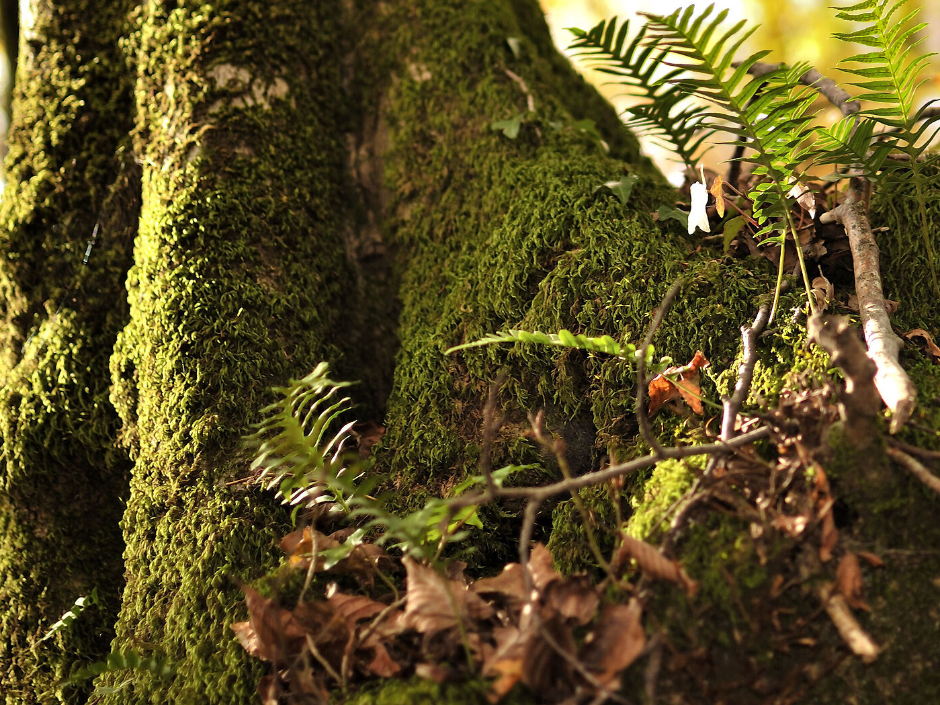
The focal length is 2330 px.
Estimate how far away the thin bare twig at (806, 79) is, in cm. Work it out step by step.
Edge pixels: (753, 63), (859, 110)
Actual span ~ 9.3 cm
Apparent span = sqrt((859 - 753)**2 + (110 - 63)**2) = 116 px
Distance from the camera = focal length * actual span / apparent span = 2330 * 9.3 / 116 = 186.8 cm
